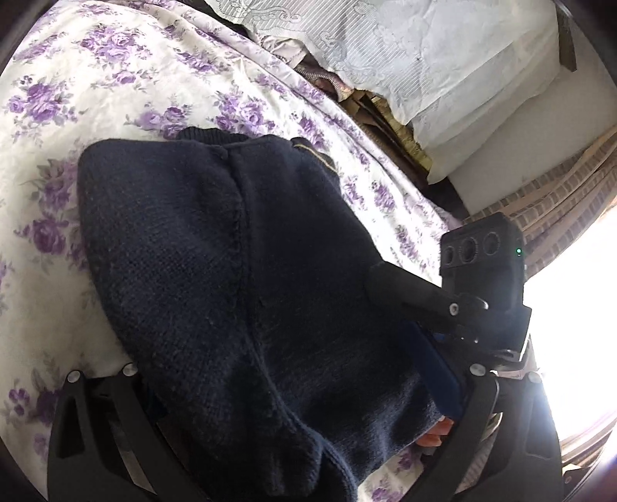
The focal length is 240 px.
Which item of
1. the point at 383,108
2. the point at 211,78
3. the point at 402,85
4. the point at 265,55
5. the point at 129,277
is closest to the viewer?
the point at 129,277

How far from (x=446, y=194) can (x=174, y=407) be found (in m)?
1.090

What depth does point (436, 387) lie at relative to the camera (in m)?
0.074

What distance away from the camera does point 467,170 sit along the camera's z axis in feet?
2.594

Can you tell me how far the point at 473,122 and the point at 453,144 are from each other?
4.77 inches

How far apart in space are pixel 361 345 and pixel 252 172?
105 millimetres

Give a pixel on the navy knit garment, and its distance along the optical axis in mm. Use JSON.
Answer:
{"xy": [231, 271], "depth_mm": 95}

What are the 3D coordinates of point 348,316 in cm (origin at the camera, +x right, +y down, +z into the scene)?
(2.1, 3.0, 11.0)

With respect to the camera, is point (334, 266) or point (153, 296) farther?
point (334, 266)

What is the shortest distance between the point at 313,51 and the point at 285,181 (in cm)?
40.0

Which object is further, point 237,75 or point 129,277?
point 237,75

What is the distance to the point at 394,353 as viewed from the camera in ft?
0.342

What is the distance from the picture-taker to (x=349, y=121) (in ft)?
1.027

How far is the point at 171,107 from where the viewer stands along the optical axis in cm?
13.4

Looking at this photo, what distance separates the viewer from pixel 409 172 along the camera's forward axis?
712 millimetres

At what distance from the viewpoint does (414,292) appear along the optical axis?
93 mm

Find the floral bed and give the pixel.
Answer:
(115, 77)

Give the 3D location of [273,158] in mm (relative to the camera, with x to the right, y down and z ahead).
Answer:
(-20, -58, 135)

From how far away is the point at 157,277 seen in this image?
0.074 metres
